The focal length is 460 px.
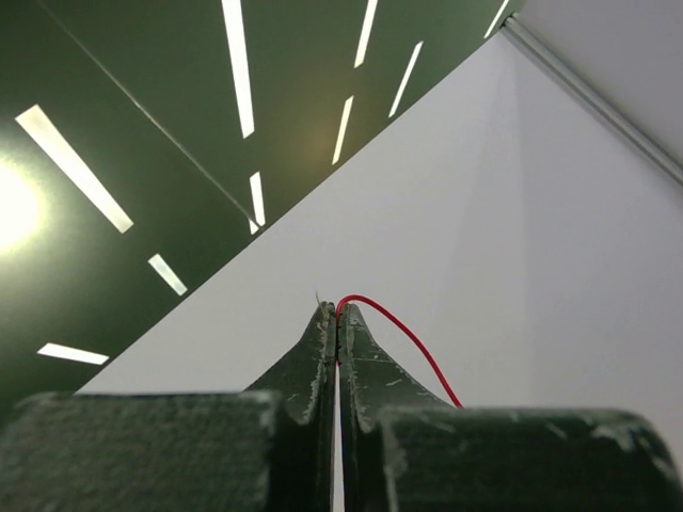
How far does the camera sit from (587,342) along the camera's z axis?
31.55 inches

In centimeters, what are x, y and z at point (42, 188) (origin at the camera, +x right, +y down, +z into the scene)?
(-60.1, -13.6, 91.3)

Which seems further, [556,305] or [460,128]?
[460,128]

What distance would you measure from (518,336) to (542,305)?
75 mm

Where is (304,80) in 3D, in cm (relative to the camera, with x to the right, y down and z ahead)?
(-8.4, -40.0, 104.7)

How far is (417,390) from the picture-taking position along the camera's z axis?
80 mm

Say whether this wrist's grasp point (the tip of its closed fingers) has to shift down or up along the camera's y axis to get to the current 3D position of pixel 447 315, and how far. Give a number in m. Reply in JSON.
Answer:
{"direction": "down", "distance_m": 0.081}

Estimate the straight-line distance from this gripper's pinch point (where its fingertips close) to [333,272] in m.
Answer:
0.63

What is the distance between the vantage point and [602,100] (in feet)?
2.99

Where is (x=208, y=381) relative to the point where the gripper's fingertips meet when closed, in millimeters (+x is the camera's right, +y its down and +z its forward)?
(-205, 175, 561)

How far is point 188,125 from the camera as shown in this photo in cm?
97.1

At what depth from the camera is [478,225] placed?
32.88 inches

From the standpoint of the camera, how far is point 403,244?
0.81 m

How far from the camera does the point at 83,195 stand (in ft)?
3.05

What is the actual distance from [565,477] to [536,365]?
830mm

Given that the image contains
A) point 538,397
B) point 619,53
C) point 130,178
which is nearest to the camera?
point 538,397

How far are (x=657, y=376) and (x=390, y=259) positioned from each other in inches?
20.15

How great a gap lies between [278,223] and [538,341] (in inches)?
19.37

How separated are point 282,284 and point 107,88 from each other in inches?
23.19

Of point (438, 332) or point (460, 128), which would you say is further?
point (460, 128)

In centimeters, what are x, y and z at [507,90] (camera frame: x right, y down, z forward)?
(33.1, -33.1, 91.6)

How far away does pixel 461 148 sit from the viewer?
0.87m

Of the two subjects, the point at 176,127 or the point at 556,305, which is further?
the point at 176,127

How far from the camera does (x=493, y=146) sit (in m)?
0.88

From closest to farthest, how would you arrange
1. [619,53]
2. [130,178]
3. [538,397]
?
[538,397], [619,53], [130,178]

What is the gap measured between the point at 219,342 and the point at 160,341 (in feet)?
0.30

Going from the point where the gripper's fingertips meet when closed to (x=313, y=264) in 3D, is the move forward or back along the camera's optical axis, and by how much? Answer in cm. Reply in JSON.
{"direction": "forward", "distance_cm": 63.1}
